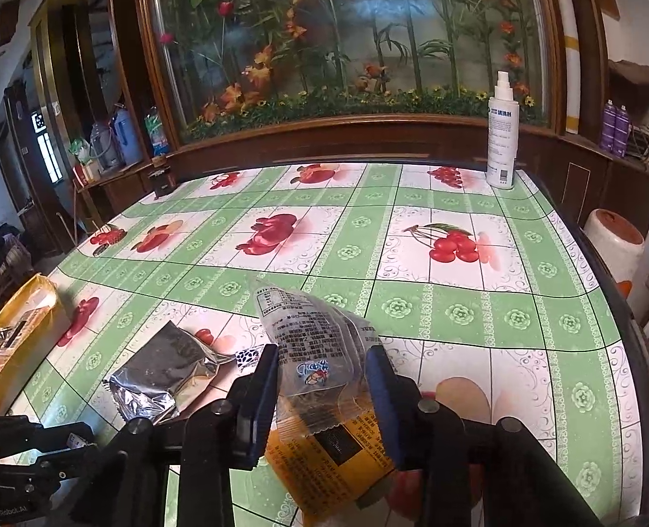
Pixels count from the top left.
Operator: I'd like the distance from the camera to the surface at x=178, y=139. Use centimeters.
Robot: approximately 129.0 cm
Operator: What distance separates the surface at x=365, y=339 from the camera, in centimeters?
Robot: approximately 14.5 cm
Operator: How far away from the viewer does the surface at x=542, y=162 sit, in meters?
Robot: approximately 0.859 m
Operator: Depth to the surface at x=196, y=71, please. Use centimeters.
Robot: approximately 108.2 cm
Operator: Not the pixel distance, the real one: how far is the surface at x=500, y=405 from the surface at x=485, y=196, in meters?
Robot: approximately 0.297 m
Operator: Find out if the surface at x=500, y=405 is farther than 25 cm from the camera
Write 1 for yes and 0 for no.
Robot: 0
